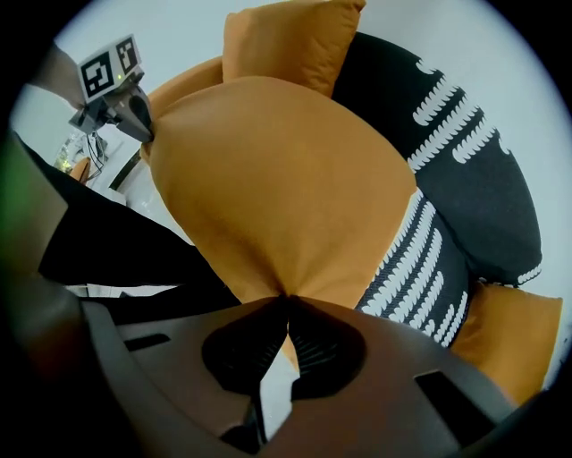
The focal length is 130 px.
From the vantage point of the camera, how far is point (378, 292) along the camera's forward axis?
0.23 metres

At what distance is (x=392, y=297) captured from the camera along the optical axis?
0.730 ft

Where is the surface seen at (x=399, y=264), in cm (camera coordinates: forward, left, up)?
(24.2, -24.2, -7.4)

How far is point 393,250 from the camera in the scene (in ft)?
0.82

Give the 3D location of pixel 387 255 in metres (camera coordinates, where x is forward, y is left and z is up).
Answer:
(0.247, -0.211, -0.053)

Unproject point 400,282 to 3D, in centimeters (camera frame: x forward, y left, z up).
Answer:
(23.1, -24.3, -11.2)

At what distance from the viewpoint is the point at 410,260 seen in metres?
0.24

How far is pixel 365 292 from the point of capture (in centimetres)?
22.6

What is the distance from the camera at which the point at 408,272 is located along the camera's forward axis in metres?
0.24

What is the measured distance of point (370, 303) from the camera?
0.22m

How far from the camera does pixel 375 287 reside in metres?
0.23

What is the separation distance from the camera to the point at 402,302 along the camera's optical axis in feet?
0.72
